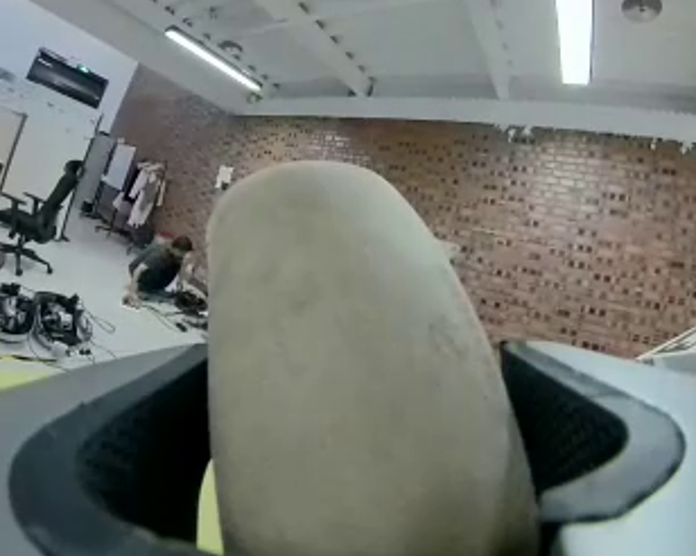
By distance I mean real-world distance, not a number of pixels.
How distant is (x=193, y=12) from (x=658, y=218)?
450.2cm

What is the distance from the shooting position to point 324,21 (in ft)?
7.653

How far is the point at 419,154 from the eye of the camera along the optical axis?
9.456ft

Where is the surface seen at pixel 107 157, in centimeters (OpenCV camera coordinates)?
(-512.0, -226.3, 599.2)

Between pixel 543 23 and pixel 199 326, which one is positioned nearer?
pixel 543 23

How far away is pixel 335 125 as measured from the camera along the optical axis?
3.411 metres

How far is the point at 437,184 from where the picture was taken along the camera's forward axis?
2787mm

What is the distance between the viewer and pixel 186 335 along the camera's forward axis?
8.995 ft

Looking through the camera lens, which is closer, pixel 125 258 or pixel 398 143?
pixel 398 143

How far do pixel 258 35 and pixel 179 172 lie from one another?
2945 millimetres

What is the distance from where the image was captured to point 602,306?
2.105 m

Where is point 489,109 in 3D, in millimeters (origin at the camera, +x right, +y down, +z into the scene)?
(1227, -1390, 2513)

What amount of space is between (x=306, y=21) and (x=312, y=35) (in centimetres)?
18.7

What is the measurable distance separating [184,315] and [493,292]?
2.705m

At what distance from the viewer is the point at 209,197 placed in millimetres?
4440

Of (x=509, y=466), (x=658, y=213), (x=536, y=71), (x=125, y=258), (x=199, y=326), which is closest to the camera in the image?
(x=509, y=466)

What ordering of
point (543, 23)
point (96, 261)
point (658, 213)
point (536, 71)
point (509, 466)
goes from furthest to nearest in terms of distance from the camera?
point (96, 261) > point (536, 71) > point (658, 213) > point (543, 23) > point (509, 466)

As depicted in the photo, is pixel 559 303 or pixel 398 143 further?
pixel 398 143

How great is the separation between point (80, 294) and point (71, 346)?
3.440ft

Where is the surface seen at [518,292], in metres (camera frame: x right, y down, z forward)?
(1.260, 0.152, 2.421)

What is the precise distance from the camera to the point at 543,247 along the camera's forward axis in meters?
2.327

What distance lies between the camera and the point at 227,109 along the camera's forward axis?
4.234 m

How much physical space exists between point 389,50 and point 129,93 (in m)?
5.904
